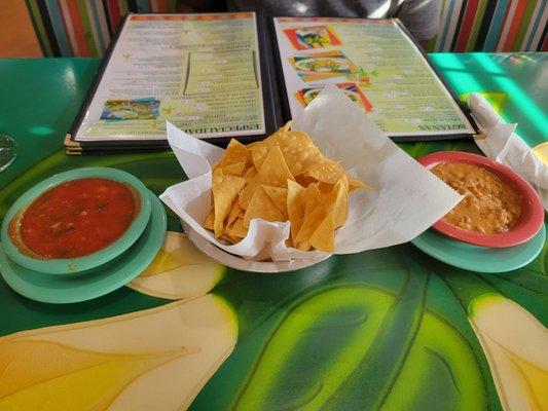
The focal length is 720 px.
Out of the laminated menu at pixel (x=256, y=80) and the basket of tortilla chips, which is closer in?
The basket of tortilla chips
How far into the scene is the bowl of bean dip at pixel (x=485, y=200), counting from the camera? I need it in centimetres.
68.1 cm
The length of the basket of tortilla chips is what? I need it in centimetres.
26.5 cm
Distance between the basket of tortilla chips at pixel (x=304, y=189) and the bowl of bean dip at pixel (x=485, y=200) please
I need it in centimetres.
18.0 cm
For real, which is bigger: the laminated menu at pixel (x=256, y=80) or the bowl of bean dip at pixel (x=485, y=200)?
The laminated menu
